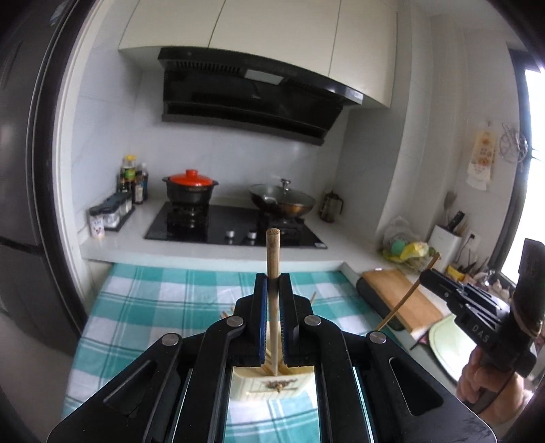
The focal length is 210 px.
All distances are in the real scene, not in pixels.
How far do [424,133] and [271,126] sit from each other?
2.671 ft

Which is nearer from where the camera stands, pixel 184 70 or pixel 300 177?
pixel 184 70

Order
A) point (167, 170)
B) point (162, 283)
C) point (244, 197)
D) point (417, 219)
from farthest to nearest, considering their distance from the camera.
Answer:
point (244, 197), point (167, 170), point (417, 219), point (162, 283)

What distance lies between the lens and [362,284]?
0.690 m

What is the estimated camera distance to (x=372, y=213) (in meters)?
0.974

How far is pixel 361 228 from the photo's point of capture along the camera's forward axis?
1043 millimetres

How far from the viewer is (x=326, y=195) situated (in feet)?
4.096

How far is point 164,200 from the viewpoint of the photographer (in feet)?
3.427

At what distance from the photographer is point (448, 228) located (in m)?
0.726

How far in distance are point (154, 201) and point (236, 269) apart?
649mm

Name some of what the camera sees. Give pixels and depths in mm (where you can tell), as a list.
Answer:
- stove (235,223): 954 mm
- window (535,143)

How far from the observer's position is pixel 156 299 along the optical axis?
50.5 cm

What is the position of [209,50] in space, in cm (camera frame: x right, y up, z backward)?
(-22.6, 64.6, -55.1)

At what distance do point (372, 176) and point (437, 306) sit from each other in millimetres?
707

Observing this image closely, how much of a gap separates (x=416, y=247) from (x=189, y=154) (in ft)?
3.944

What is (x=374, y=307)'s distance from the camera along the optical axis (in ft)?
2.022

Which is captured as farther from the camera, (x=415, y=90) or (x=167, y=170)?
(x=167, y=170)

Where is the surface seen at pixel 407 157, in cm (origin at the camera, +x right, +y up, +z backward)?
(66.0, 32.9, -81.7)
